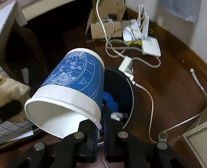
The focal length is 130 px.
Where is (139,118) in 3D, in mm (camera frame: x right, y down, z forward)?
(153, 148, 516)

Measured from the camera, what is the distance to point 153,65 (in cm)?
65.2

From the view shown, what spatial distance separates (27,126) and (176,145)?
58.1 centimetres

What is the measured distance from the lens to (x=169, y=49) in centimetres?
70.3

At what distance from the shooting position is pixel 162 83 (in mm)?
592

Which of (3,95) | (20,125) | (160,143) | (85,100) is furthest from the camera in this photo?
(20,125)

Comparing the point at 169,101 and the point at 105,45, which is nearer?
the point at 169,101

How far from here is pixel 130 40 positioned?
2.444 feet

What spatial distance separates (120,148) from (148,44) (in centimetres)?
71.2

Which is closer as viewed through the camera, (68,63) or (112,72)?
(68,63)

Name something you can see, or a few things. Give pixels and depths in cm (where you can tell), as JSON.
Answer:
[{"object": "cardboard box", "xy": [105, 23]}, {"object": "blue-patterned paper cup", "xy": [72, 91], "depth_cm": 9.0}]

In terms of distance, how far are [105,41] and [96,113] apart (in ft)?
2.498

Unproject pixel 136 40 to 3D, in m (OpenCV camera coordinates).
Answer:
(0.203, -0.261, 0.725)

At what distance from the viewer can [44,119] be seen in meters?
0.119

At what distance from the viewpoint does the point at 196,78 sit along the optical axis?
572mm

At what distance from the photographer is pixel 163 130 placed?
474mm

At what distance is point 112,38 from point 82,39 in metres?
0.211

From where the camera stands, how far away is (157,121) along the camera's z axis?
0.499 metres
